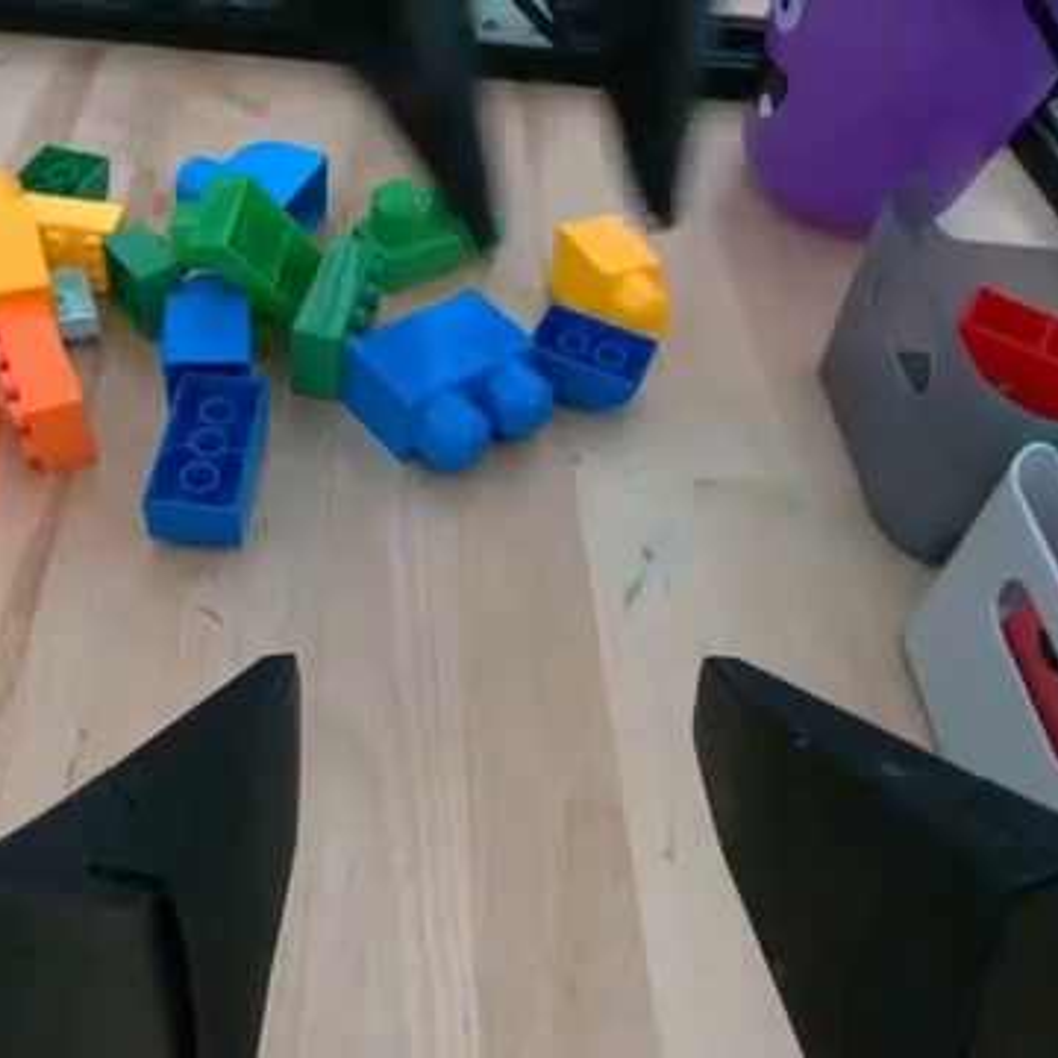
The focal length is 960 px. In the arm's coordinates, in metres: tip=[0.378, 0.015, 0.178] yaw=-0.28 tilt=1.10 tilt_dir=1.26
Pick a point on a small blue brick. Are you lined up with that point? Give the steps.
Small blue brick: at (592, 354)
Where the gripper would land if it went straight down: below the image
Offset right in the image: about 0.067 m
Offset up in the image: about 0.246 m
Image right, in the arm's axes = (cos(yaw), sin(yaw)) = (cos(-0.28), sin(-0.28)) = (0.961, -0.276)
Image up, in the arm's axes = (-sin(yaw), cos(yaw)) = (0.276, 0.961)
Move = offset right * image right + offset up * image up = 0.067 * (0.961, -0.276) + 0.246 * (0.276, 0.961) = (0.132, 0.218) m
Goal = tip + move = (0.378, 0.015) + (0.132, 0.218) = (0.510, 0.233) m
Distance to move = sqrt(0.132^2 + 0.218^2) = 0.255 m
Lined up (within 0.02 m)? 0.255 >= 0.02, so no
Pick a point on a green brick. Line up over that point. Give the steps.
Green brick: at (342, 295)
Where the gripper would land if it went straight down: below the image
Offset right in the image: about -0.032 m
Offset up in the image: about 0.253 m
Image right, in the arm's axes = (cos(yaw), sin(yaw)) = (cos(-0.28), sin(-0.28)) = (0.961, -0.276)
Image up, in the arm's axes = (-sin(yaw), cos(yaw)) = (0.276, 0.961)
Move = offset right * image right + offset up * image up = -0.032 * (0.961, -0.276) + 0.253 * (0.276, 0.961) = (0.039, 0.252) m
Goal = tip + move = (0.378, 0.015) + (0.039, 0.252) = (0.417, 0.267) m
Distance to move = sqrt(0.039^2 + 0.252^2) = 0.255 m
Lined up before the move (within 0.02 m)? 0.255 >= 0.02, so no
